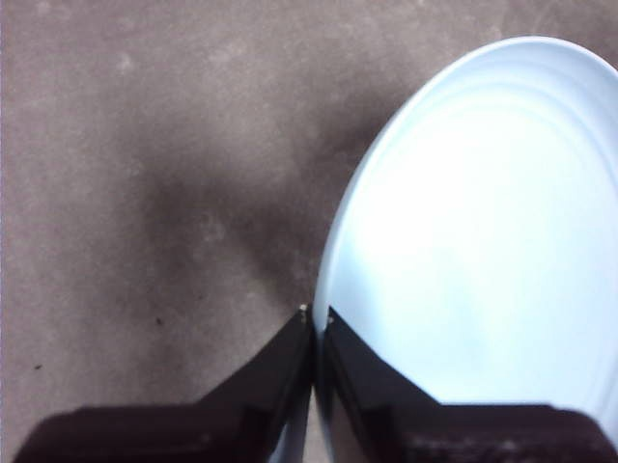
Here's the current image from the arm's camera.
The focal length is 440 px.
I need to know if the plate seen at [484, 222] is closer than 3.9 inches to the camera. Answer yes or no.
no

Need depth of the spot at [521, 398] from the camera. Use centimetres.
Around 19.1 centimetres.

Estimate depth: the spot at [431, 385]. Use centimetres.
About 17.3 centimetres from the camera.

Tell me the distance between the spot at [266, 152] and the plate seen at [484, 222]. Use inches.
~7.6 inches

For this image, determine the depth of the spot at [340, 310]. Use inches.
Roughly 5.8 inches from the viewpoint.

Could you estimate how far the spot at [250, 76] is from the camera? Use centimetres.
It's roughly 35.1 centimetres from the lens.

